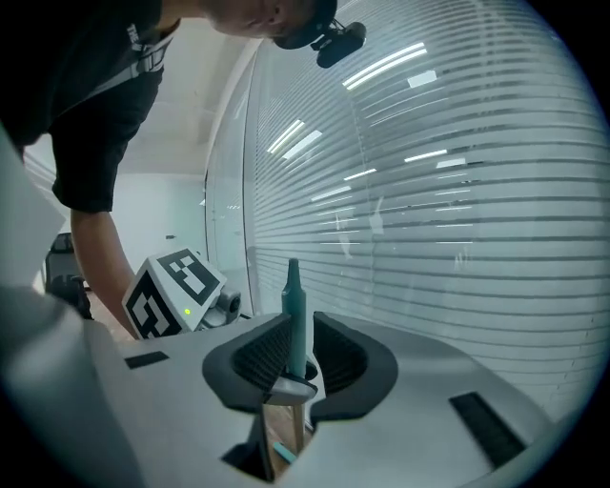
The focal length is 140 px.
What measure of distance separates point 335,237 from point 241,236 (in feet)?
1.909

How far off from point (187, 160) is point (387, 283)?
4.924 m

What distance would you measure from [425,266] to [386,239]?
0.227ft

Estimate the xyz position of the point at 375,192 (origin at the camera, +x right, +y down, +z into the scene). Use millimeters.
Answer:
(113, -80, 211)

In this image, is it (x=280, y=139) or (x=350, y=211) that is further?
(x=280, y=139)

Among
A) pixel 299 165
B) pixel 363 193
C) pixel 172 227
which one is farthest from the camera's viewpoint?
pixel 172 227

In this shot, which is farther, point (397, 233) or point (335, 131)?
point (335, 131)

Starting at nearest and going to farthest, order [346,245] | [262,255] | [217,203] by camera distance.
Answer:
[346,245], [262,255], [217,203]

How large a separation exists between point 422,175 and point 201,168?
4.698 m

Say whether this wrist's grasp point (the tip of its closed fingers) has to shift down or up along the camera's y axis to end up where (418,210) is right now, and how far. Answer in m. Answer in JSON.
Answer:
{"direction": "up", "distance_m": 0.096}

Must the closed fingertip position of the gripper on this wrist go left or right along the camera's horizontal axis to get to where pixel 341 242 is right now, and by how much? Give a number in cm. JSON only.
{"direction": "right", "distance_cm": 7.9}

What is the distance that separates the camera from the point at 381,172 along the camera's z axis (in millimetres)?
197

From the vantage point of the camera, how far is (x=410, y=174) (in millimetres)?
165

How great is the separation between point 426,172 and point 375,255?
145mm

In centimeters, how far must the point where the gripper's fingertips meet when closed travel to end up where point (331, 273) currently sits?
20.4

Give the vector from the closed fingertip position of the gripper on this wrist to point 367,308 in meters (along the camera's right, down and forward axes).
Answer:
(0.122, 0.068, 0.131)

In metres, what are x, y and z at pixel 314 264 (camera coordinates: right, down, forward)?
(0.023, 0.054, 0.340)

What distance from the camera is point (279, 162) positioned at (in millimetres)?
418

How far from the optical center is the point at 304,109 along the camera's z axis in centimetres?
30.9

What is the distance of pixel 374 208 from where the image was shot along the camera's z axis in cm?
21.6

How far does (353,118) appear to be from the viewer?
0.215 meters

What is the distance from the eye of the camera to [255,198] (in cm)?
57.5

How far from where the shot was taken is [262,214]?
0.534m

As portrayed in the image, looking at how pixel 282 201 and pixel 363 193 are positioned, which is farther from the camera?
pixel 282 201

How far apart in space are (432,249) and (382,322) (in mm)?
148

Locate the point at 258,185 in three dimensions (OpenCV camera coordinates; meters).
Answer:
(-0.185, -0.229, 0.545)

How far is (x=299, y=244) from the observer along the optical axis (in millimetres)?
374
